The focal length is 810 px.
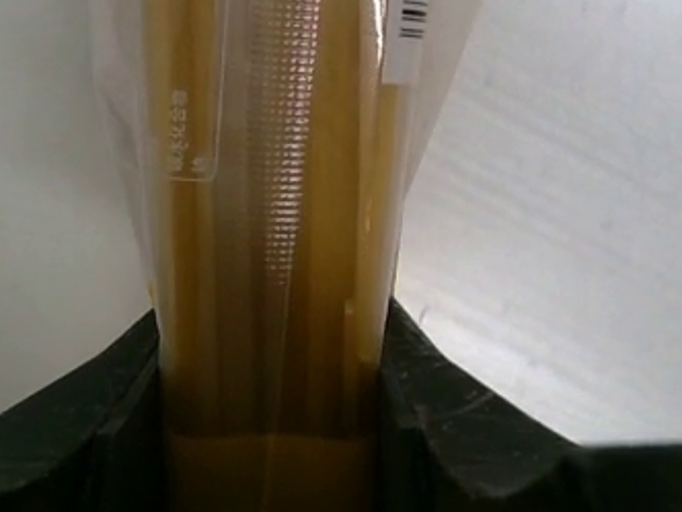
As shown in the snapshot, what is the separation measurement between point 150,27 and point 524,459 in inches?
2.63

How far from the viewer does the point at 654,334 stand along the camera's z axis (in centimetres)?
20.5

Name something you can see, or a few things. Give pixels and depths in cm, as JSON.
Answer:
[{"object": "plain yellow bag", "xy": [272, 114], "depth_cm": 9.9}]

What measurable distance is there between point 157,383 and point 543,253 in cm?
11.9

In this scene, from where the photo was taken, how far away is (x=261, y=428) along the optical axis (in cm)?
10.7

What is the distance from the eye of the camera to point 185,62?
0.320 ft

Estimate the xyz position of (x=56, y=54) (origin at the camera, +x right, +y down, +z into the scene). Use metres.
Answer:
(-0.065, -0.046, 0.179)

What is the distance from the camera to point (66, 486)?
0.070 metres

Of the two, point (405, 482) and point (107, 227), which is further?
point (107, 227)

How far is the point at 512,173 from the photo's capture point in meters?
0.191

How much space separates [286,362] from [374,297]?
0.015m

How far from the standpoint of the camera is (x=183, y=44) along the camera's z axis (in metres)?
0.097

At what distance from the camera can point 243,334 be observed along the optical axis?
0.105 meters

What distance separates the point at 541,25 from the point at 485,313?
7.0cm

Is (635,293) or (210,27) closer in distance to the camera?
(210,27)

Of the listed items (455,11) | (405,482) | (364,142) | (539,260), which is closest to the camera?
(405,482)

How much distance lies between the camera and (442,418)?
85 millimetres

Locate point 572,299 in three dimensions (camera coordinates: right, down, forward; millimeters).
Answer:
(57, 10, 201)
